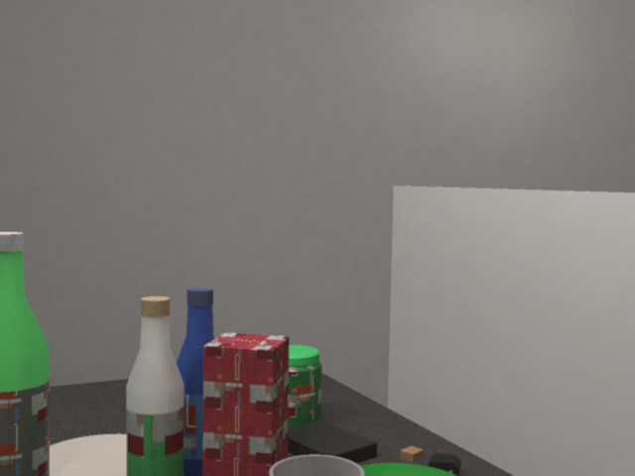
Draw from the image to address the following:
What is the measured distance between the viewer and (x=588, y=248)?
1.091 m

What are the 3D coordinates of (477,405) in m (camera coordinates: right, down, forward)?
(0.282, 0.294, 1.329)

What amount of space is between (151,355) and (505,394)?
693 mm

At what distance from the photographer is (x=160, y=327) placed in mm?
791

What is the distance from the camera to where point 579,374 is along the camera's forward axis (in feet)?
3.645

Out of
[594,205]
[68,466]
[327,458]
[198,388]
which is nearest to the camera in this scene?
[327,458]

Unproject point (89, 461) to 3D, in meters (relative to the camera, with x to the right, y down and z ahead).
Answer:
(-0.284, 0.279, 0.942)

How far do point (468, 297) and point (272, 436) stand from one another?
657 mm

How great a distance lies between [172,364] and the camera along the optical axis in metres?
0.798

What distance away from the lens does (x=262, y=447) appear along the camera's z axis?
780mm

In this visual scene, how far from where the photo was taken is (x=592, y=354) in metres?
1.088

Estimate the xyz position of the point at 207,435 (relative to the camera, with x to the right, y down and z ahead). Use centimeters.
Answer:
(-11.5, 20.7, 79.1)

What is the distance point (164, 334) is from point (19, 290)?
0.494 ft

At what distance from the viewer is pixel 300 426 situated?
103.8cm

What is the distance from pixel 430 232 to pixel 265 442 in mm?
757

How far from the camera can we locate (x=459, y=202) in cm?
136.5

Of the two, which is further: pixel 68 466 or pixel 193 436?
pixel 68 466

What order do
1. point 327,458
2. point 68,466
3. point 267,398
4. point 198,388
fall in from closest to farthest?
point 327,458, point 267,398, point 198,388, point 68,466

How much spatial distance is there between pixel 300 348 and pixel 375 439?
6.78 inches

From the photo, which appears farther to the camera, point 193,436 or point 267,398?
point 193,436

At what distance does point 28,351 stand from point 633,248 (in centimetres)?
76.9

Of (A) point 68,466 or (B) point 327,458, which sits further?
(A) point 68,466

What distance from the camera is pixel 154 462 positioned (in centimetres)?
78.5
